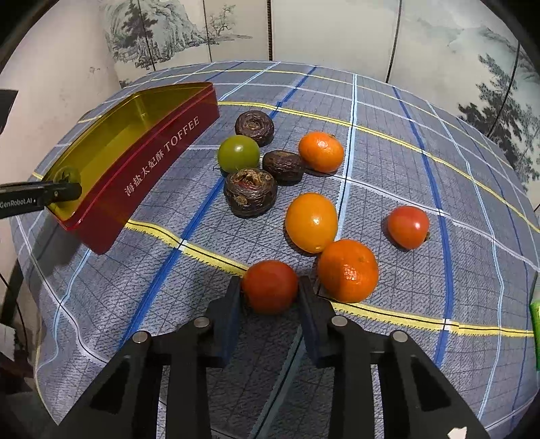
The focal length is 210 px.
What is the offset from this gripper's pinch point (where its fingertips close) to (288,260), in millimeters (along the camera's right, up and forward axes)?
(12, 16, 8)

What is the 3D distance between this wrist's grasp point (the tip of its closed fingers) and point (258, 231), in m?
0.041

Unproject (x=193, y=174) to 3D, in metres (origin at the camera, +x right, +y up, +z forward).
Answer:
(-0.070, 0.052, 0.182)

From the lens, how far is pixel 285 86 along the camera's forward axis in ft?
1.007

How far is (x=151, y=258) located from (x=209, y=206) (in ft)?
0.204

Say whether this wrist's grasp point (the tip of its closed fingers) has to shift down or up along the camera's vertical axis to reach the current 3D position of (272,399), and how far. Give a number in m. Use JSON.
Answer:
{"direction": "down", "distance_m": 0.061}

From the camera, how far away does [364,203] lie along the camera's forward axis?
0.161m

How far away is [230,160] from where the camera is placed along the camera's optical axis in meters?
0.158

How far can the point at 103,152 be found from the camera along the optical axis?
0.757 ft

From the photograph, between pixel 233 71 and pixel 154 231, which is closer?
pixel 154 231

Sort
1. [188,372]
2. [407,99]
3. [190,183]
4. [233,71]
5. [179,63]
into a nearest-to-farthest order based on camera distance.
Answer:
[188,372] → [190,183] → [407,99] → [233,71] → [179,63]

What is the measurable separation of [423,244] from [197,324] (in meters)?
0.173

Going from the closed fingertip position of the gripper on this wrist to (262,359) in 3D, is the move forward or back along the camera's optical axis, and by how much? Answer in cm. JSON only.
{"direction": "back", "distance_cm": 2.6}

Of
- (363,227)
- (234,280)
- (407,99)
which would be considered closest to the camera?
(234,280)

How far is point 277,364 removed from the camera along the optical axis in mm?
101

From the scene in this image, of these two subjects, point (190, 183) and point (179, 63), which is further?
point (179, 63)

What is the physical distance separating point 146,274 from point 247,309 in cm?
7.9

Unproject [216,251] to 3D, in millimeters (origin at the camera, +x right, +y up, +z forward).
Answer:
(-36, -16, 141)

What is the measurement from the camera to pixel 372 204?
6.31 inches

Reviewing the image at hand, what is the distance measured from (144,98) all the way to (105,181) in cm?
23.7

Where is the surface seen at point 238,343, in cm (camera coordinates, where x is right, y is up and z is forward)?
(-1.8, -6.8, 10.9)

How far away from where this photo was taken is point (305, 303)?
92mm

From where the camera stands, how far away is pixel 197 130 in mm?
216

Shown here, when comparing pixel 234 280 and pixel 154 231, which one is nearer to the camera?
pixel 234 280

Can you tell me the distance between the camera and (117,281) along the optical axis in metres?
0.127

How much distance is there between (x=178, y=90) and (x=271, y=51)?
70.1 cm

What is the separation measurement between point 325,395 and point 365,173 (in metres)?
0.188
